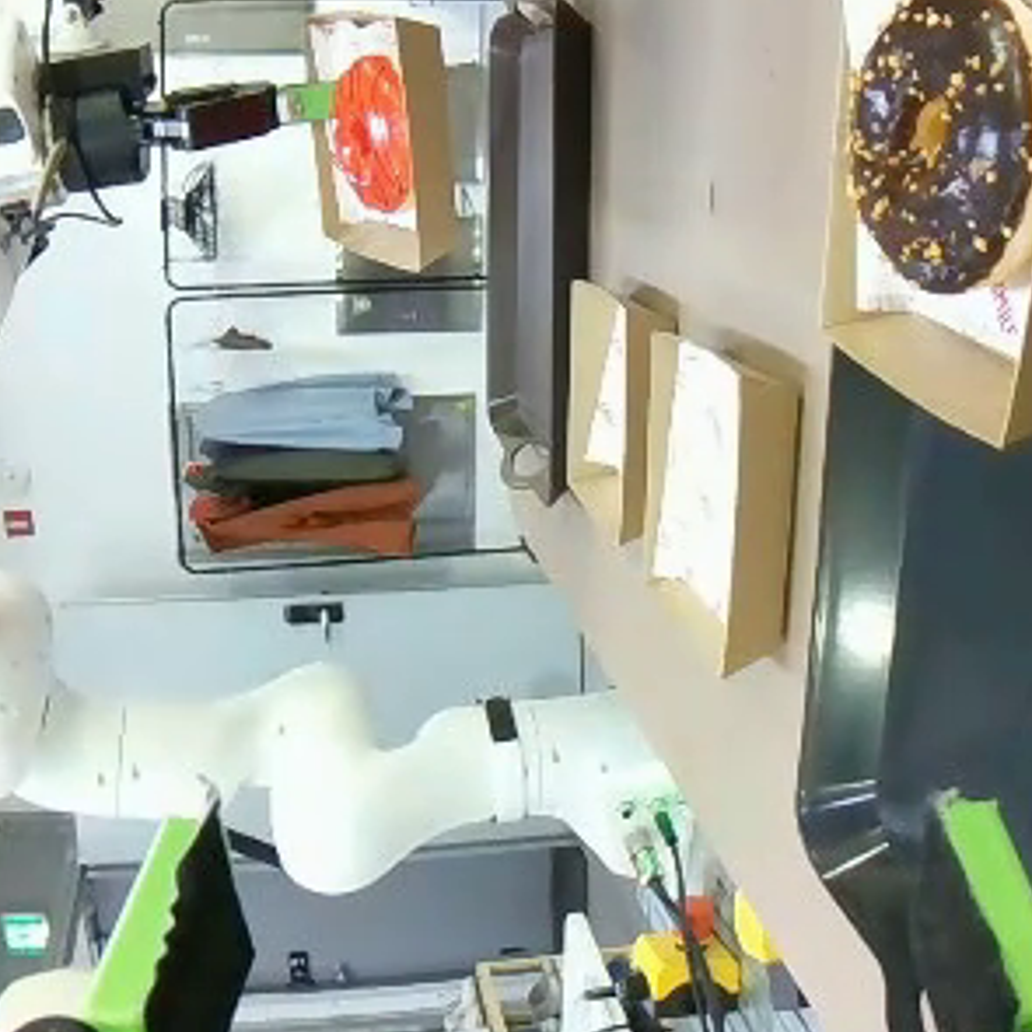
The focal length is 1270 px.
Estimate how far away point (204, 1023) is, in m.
0.12
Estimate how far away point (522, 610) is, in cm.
468.0
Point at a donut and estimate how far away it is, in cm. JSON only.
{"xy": [953, 89], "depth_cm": 33.1}
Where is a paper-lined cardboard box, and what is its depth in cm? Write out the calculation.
Position in the image: (722, 418)
Endpoints: (708, 655), (726, 358)
Size in pixels = √((726 - 708)² + (655 - 358)²) = 298 px
Physical size ≈ 14.8 cm
Distance from the camera = focal length · physical size / size in pixels = 1270 · 14.8 / 298 = 63.1 cm
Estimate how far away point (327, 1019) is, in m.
4.64
